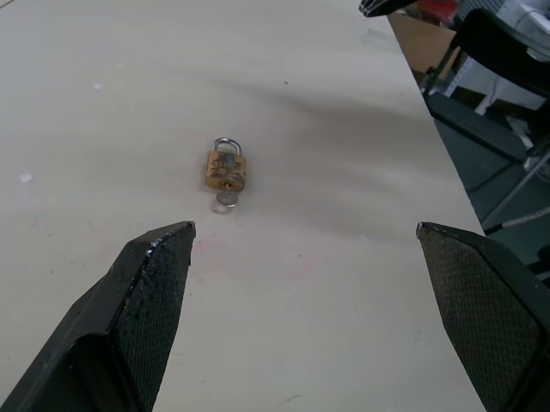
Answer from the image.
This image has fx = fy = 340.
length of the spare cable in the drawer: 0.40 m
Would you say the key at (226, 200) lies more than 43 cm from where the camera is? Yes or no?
no
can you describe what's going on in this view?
a small brass padlock with a key in it sits on a pale, slightly marked tabletop, between two dark gripper fingers. off to the right, past the table edge, there's a black chair and some clutter on a dark greenish floor.
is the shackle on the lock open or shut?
it looks shut
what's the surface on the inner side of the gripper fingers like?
it's dark with a fine, grid-like texture.
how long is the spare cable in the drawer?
the spare cable in the drawer is 0.40 m long.
